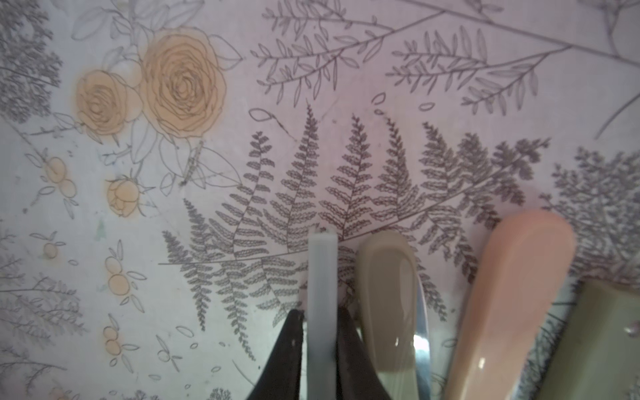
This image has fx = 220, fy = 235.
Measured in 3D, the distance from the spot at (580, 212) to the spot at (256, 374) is 14.1 cm.
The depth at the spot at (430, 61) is 7.5 cm.
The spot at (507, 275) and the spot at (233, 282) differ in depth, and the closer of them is the spot at (507, 275).
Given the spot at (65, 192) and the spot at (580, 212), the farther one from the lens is the spot at (65, 192).
